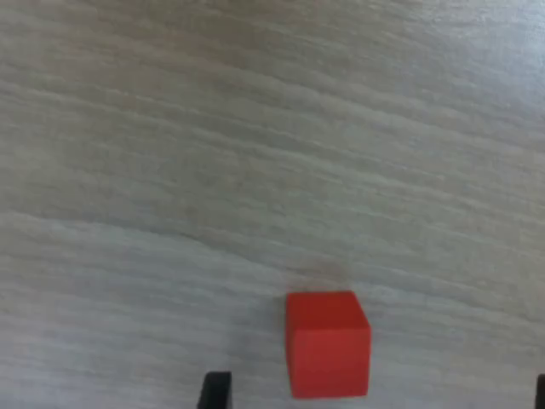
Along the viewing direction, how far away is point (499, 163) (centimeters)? 17.9
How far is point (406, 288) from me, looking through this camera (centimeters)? 19.1
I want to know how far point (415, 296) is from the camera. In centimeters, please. 19.2
